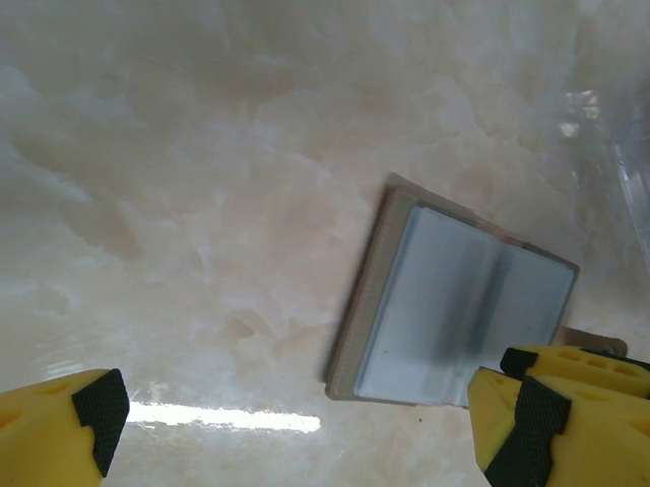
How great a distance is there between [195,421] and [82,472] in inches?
3.59

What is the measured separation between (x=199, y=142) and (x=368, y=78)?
0.078m

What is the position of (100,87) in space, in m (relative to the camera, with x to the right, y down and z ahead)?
(-0.072, -0.052, 0.130)

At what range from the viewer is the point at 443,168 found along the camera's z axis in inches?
7.81

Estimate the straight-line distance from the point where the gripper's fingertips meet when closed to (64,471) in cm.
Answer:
5.3

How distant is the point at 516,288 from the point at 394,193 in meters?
0.098

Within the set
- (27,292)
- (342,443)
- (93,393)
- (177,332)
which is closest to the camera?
(93,393)

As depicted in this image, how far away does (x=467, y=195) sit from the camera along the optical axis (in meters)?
0.209

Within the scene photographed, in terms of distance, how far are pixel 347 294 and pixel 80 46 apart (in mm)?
138

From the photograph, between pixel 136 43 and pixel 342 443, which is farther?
pixel 342 443

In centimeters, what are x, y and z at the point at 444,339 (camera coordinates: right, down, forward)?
(6.6, 4.8, 20.8)

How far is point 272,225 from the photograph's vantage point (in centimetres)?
16.5

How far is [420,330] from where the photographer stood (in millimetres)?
200

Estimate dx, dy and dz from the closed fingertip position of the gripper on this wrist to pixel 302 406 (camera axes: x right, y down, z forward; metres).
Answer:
(-0.008, 0.041, 0.093)

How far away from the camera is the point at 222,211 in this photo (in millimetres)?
155

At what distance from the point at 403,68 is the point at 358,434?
18.0 cm

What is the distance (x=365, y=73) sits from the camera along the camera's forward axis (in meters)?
0.170

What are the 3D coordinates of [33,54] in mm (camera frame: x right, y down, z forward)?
(-87, -59, 121)

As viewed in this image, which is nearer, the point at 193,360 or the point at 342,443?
the point at 193,360

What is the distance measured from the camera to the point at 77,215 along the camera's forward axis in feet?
0.439

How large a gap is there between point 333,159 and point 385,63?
0.160 ft

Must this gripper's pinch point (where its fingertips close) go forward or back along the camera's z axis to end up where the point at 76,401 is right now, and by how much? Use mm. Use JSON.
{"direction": "back", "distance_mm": 17}

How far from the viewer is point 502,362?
8.50 inches

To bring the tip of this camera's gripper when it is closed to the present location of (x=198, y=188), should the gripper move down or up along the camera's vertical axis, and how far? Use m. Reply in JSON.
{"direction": "up", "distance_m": 0.056}

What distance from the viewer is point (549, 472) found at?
0.082 metres

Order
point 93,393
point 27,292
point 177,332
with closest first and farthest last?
point 93,393 → point 27,292 → point 177,332

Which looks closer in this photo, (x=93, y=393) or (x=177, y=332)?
(x=93, y=393)
